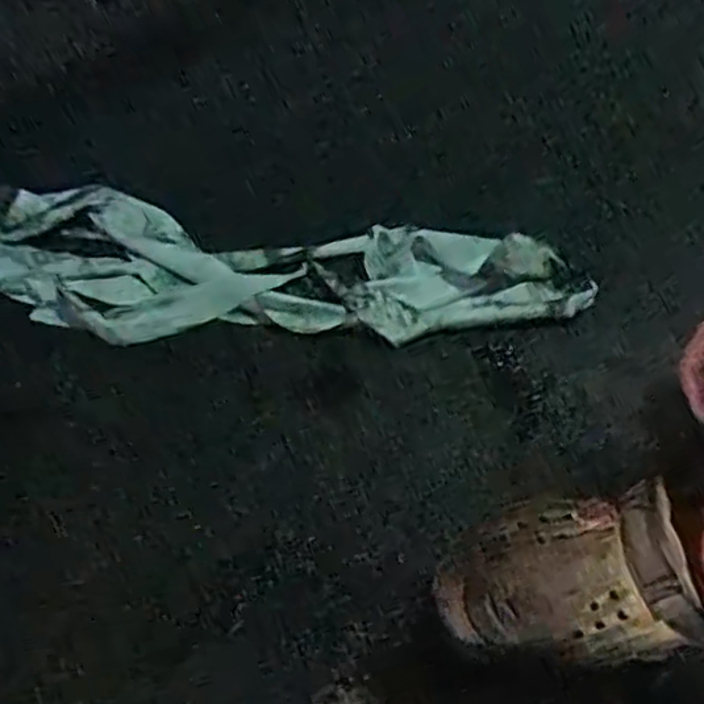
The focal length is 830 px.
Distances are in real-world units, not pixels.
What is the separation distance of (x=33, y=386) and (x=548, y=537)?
1.338 feet

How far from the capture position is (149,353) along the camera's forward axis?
0.683 metres

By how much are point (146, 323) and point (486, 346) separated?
27.7cm

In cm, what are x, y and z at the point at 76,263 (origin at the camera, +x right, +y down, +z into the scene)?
(-23.0, -7.2, 73.1)

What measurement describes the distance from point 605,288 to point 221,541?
1.207 ft

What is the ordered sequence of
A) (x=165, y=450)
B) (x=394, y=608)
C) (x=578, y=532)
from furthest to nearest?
1. (x=165, y=450)
2. (x=394, y=608)
3. (x=578, y=532)

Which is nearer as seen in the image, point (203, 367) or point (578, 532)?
point (578, 532)

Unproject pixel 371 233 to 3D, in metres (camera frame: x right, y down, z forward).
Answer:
(0.018, -0.098, 0.720)

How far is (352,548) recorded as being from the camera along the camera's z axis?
23.76 inches

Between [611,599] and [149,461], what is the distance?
0.353 m

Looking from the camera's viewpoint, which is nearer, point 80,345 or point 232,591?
point 232,591

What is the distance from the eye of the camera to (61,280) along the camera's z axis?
71.5 cm

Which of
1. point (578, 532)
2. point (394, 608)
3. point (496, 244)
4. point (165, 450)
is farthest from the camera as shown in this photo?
point (496, 244)

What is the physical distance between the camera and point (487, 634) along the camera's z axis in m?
0.478

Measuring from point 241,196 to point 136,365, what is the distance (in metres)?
0.310

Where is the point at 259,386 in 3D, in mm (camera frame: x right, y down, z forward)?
(-72, 28, 663)

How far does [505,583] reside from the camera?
0.490 meters

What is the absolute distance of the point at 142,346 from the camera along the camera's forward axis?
27.01 inches

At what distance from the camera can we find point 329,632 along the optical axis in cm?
56.8

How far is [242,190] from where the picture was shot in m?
0.913

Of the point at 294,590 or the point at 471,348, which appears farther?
the point at 471,348

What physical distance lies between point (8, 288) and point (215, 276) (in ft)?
0.544

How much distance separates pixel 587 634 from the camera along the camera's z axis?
1.543 ft
